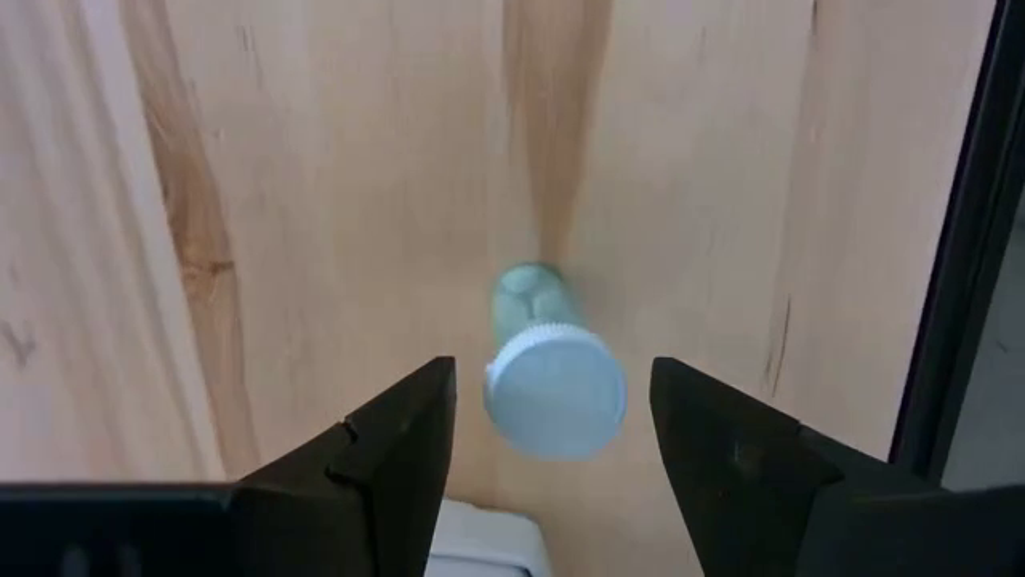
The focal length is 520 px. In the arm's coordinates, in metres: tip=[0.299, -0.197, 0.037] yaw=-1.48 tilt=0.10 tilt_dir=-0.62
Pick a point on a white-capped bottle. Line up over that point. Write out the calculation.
White-capped bottle: pixel (553, 382)
Going straight down, the gripper lands at: (563, 382)
Offset right in the picture ≈ -0.005 m
Offset up in the picture ≈ 0.011 m
Picture right, in the arm's axes = (cos(yaw), sin(yaw)) = (cos(-1.48), sin(-1.48)) = (0.091, -0.996)
Picture up, in the arm's axes = (-sin(yaw), cos(yaw)) = (0.996, 0.091)
Move = offset right × picture right + offset up × picture up = -0.005 × (0.091, -0.996) + 0.011 × (0.996, 0.091) = (0.011, 0.006) m
Target = tip + move = (0.299, -0.197) + (0.011, 0.006) = (0.310, -0.191) m
Distance to move = √(0.011² + 0.006²) = 0.013 m
Lined up before the move (within 0.02 m)? 0.013 < 0.02, so yes
